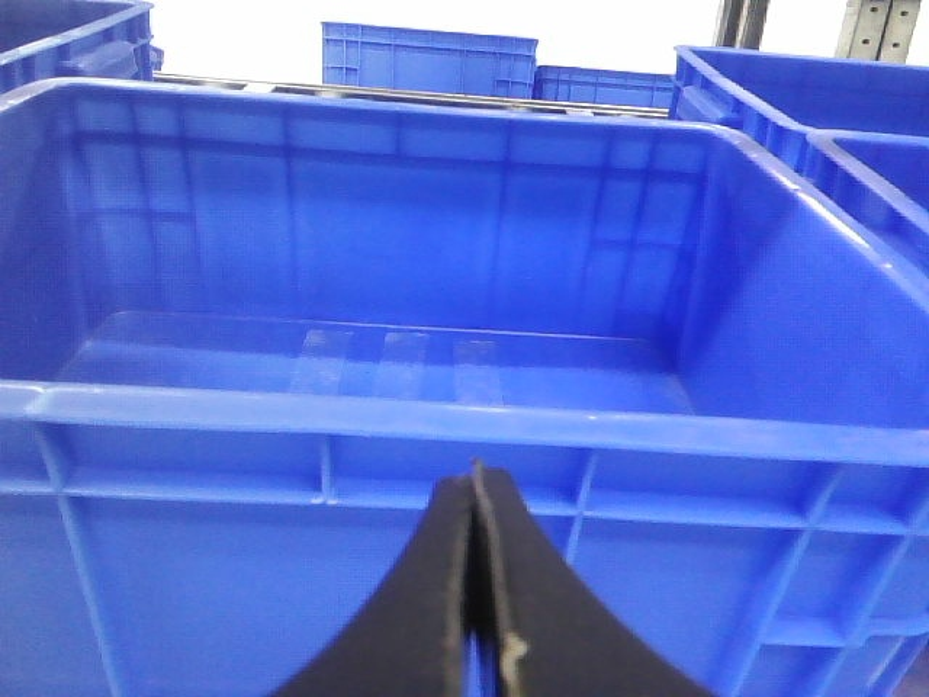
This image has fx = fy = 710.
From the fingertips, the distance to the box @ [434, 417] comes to 5.4 cm.
